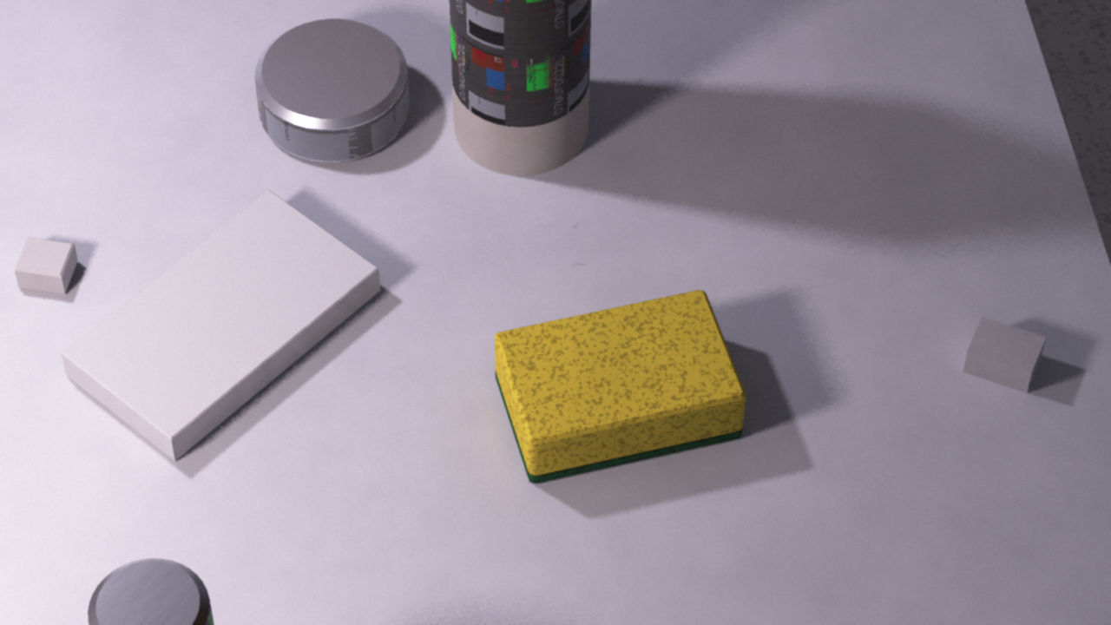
What's the 3D distance point 549,384 to the can at 332,89? (Unit: feet) Answer: 0.8
What's the 3D distance point 903,211 to the box at 220,324? (Unit: feet) Answer: 1.2
What's the 3D distance point 537,47 to the sponge at 619,385? (Unit: feet) Answer: 0.6
What's the 3D distance point 180,549 to the block at 46,265? (Unit: feet) Answer: 0.6
What's the 3D distance point 55,41 to point 305,425? (Unit: feet) Answer: 1.0
Range to the sponge at 619,385? (Unit: feet) Answer: 4.6
